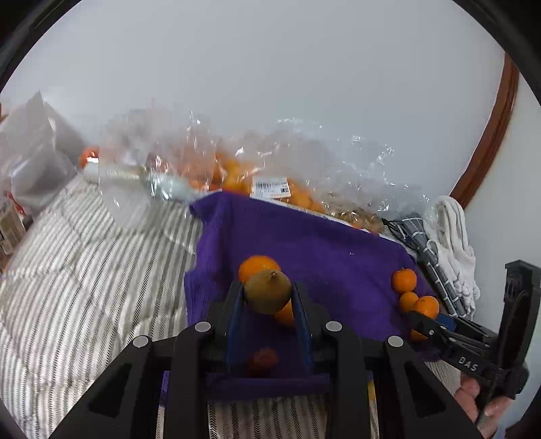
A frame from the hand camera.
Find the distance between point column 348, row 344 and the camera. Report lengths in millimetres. About 66 mm from the camera.
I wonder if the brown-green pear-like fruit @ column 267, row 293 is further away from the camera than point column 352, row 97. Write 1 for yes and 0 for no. 0
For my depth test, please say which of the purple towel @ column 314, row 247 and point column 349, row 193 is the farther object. Point column 349, row 193 lies farther out.
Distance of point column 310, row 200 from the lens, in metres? Roughly 0.328 m.
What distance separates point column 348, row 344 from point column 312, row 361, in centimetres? My estimate is 1.5 cm.
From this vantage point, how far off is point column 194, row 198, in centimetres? It's roughly 23.8 cm from the lens.
